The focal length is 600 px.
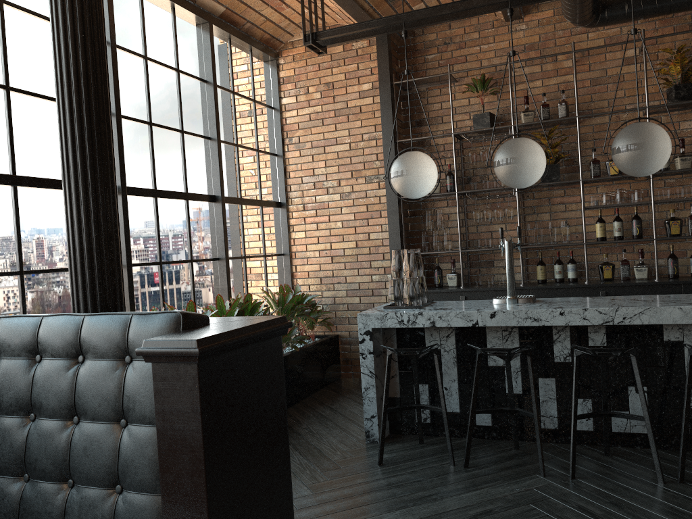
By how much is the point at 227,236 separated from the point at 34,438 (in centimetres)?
368

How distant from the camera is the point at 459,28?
610 cm

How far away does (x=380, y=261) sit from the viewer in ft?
20.0

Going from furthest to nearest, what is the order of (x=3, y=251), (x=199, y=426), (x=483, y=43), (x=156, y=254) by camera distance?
(x=483, y=43)
(x=156, y=254)
(x=3, y=251)
(x=199, y=426)

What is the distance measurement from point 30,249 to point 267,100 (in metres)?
3.40

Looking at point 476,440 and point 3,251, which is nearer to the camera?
point 3,251

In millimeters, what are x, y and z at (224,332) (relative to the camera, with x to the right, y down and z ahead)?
(-314, 187, 1542)

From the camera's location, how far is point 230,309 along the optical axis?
4.54 m

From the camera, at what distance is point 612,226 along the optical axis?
5639mm

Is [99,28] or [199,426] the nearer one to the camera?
[199,426]

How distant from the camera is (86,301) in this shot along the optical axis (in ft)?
7.62

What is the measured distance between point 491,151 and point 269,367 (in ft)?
14.6

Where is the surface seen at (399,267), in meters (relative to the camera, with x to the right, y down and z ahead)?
(0.39, 0.06, 4.33)

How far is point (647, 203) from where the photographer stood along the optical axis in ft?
18.1

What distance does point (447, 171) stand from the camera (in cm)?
622

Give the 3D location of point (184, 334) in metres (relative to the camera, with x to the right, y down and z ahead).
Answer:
(-0.42, 0.19, 1.54)

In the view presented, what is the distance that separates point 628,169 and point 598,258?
217 centimetres

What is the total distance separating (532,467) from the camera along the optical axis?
3.50m

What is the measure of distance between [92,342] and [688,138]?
5435mm

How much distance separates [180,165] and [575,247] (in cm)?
373

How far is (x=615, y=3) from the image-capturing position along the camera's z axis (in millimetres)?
4922

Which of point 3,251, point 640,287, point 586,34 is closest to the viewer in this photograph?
point 3,251

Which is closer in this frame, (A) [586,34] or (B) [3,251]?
(B) [3,251]
